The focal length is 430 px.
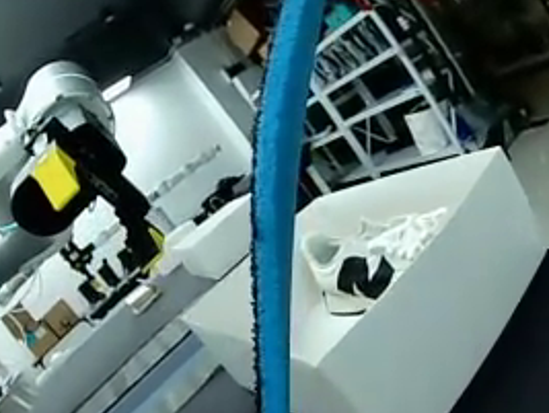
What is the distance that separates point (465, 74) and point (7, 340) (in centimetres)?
478.5

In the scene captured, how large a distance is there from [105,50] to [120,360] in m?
4.19

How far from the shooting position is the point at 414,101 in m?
3.60

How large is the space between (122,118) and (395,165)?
2920 mm

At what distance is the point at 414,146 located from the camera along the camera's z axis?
391.6cm

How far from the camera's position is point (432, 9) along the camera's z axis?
2888 millimetres

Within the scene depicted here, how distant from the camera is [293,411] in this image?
1.491 ft

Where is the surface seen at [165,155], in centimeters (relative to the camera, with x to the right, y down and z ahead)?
(-118.2, -58.9, 463.0)

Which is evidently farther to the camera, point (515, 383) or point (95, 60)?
point (95, 60)

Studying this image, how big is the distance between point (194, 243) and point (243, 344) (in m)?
1.00

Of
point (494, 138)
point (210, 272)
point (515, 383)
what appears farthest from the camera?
point (494, 138)

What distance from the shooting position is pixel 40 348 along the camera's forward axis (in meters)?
3.67

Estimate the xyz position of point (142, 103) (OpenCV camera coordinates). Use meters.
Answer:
(-1.464, -1.205, 4.657)

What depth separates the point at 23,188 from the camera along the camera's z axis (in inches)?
13.33

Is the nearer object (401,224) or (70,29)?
(401,224)

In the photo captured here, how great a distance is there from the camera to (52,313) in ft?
12.43

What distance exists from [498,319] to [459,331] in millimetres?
67

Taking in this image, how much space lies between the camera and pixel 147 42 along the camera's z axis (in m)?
4.68

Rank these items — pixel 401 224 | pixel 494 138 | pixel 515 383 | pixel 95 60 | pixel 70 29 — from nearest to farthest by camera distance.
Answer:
pixel 515 383
pixel 401 224
pixel 494 138
pixel 70 29
pixel 95 60

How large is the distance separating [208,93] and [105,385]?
4170mm

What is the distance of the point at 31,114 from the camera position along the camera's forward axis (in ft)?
1.37

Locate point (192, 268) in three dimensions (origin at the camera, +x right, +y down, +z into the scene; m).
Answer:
(-0.304, 0.223, 1.566)

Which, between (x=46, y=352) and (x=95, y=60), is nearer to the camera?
(x=46, y=352)
